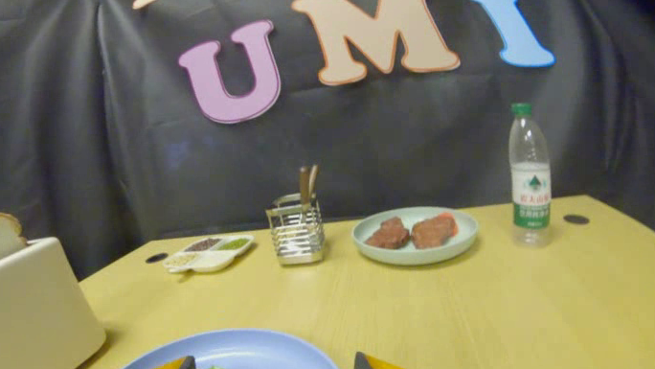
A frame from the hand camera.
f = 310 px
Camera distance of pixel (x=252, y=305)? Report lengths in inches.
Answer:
14.6 inches
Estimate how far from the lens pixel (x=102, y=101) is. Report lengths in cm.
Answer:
86.0 centimeters
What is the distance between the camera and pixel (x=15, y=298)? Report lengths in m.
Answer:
0.169 meters
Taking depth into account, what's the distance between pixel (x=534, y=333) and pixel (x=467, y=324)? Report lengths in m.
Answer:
0.077 meters
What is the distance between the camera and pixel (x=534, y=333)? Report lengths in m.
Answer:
0.228 meters
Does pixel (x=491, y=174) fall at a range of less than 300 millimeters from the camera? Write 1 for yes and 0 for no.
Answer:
0
